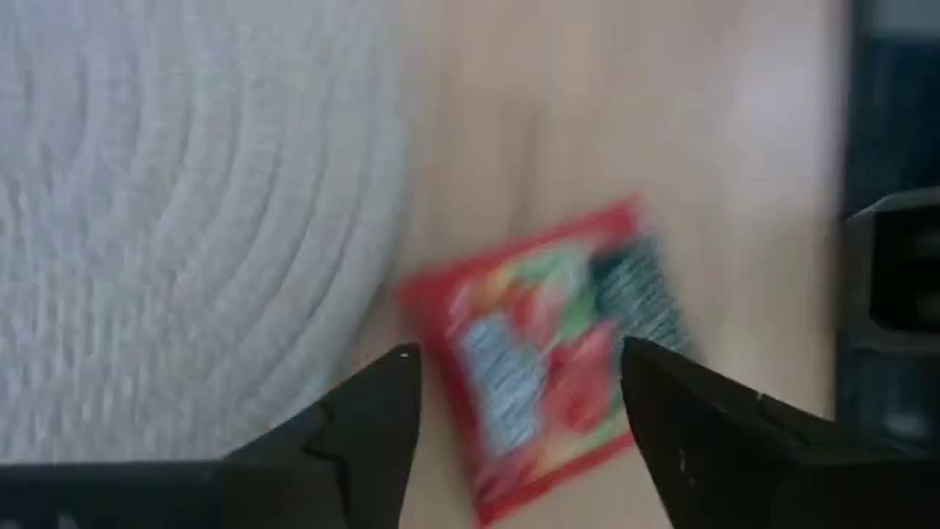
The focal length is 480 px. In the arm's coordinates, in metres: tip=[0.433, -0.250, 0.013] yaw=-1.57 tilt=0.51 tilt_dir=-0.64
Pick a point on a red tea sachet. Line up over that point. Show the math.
Red tea sachet: pixel (558, 353)
Spot straight below the gripper: (511, 350)
Offset right in the image ~ 0.013 m
Offset up in the image ~ -0.002 m
Image right, in the arm's axes = (cos(yaw), sin(yaw)) = (cos(-1.57), sin(-1.57)) = (0.001, -1.000)
Image up, in the arm's axes = (-sin(yaw), cos(yaw)) = (1.000, 0.001)
Move = offset right * image right + offset up * image up = 0.013 * (0.001, -1.000) + (-0.002) * (1.000, 0.001) = (-0.002, -0.013) m
Target = tip + move = (0.433, -0.250) + (-0.002, -0.013) = (0.431, -0.263) m
Distance to move = sqrt((-0.002)**2 + (-0.013)**2) = 0.013 m
Already lined up (within 0.02 m)? 0.013 < 0.02, so yes
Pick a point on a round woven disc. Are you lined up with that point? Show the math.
Round woven disc: pixel (176, 221)
Spot straight below the gripper: (511, 350)
Offset right in the image ~ -0.072 m
Offset up in the image ~ 0.028 m
Image right, in the arm's axes = (cos(yaw), sin(yaw)) = (cos(-1.57), sin(-1.57)) = (0.001, -1.000)
Image up, in the arm's axes = (-sin(yaw), cos(yaw)) = (1.000, 0.001)
Move = offset right * image right + offset up * image up = -0.072 * (0.001, -1.000) + 0.028 * (1.000, 0.001) = (0.028, 0.072) m
Target = tip + move = (0.433, -0.250) + (0.028, 0.072) = (0.461, -0.178) m
Distance to move = sqrt(0.028**2 + 0.072**2) = 0.077 m
Lined up (within 0.02 m)? 0.077 >= 0.02, so no
